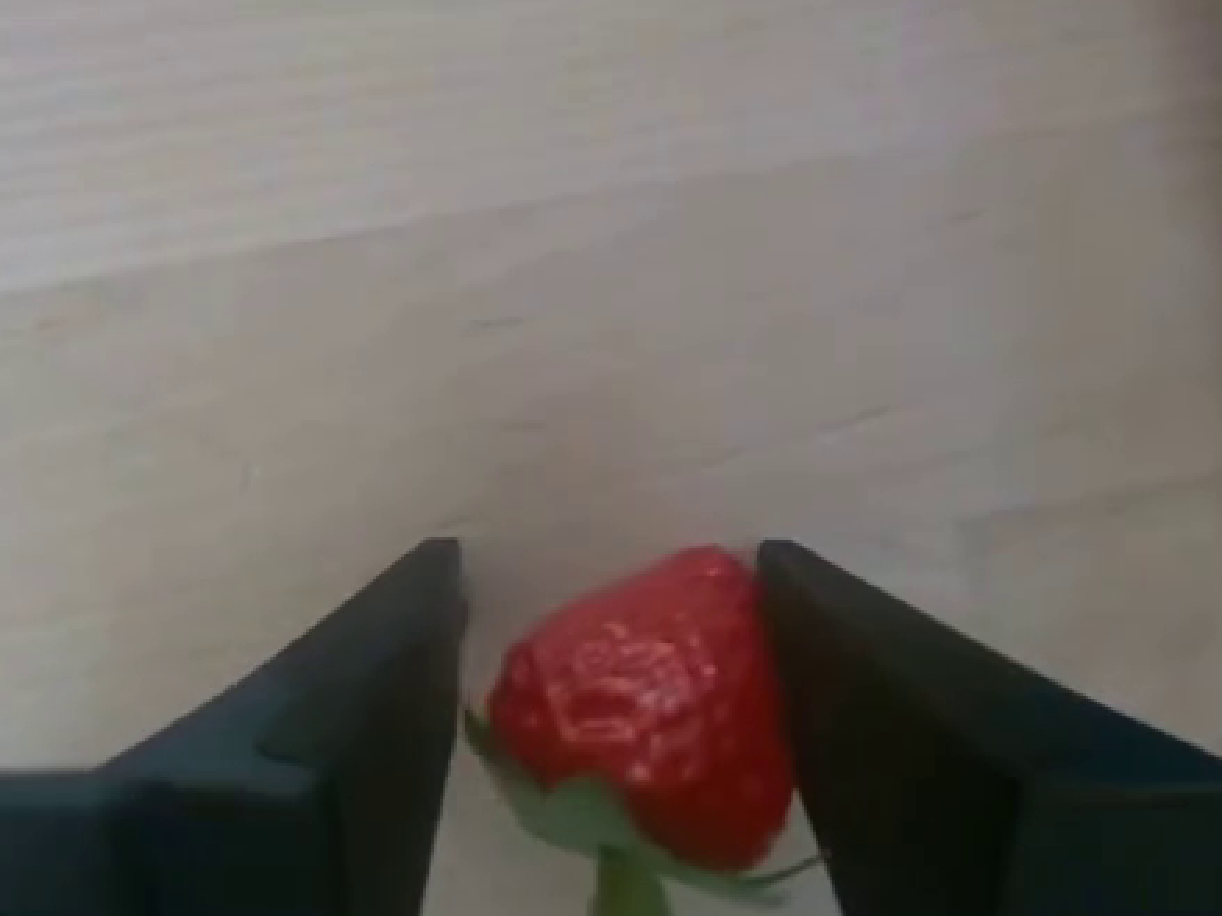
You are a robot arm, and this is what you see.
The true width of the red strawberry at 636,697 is 30 millimetres.
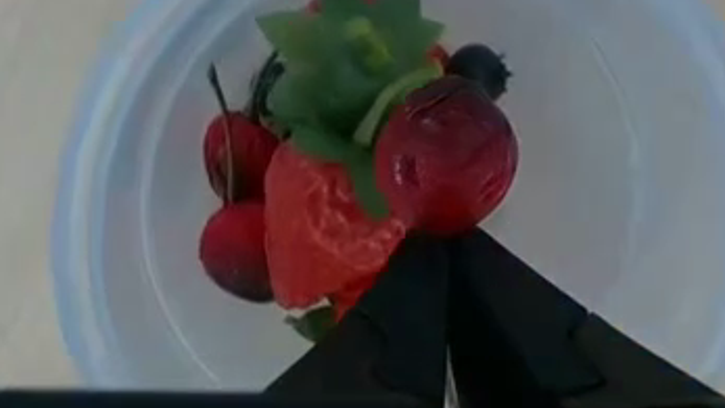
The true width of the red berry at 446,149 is 23 millimetres.
